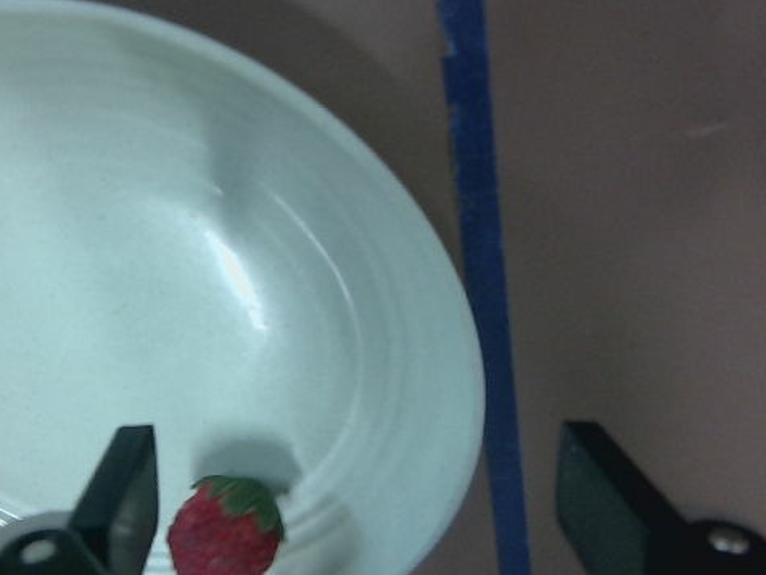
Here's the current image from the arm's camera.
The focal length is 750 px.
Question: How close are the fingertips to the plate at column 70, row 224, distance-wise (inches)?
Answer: 3.4in

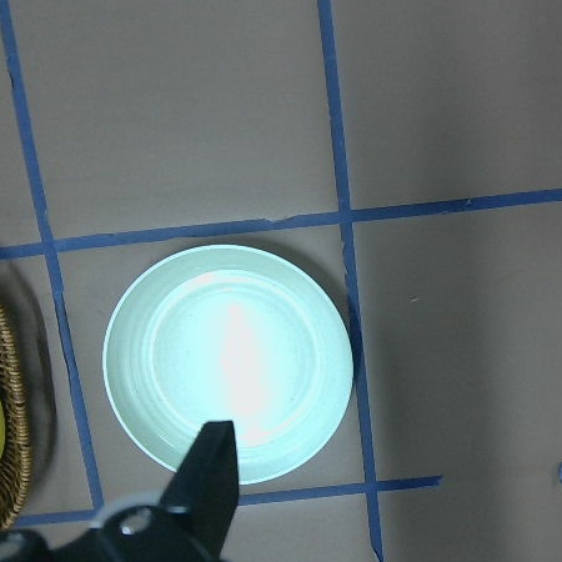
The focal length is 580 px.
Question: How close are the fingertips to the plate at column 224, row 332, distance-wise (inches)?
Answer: 13.4in

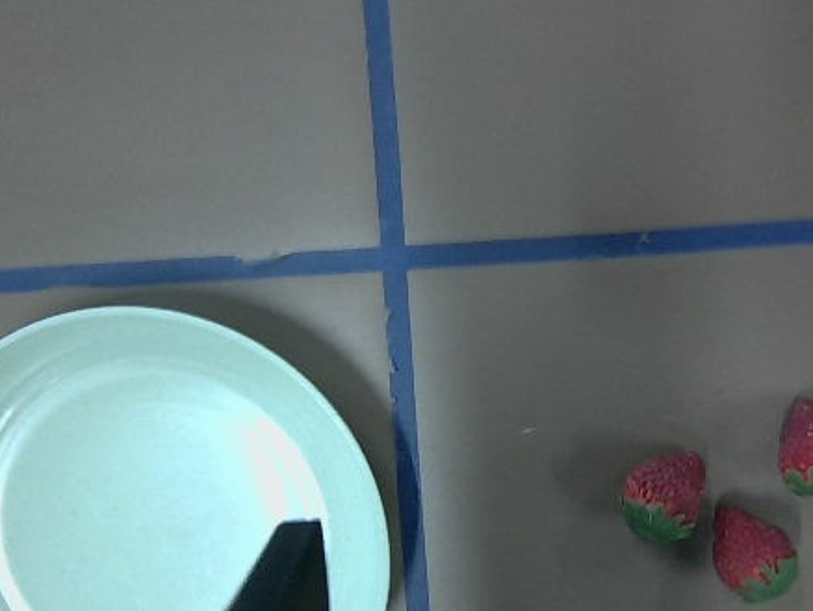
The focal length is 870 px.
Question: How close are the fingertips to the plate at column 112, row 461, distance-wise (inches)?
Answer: 10.3in

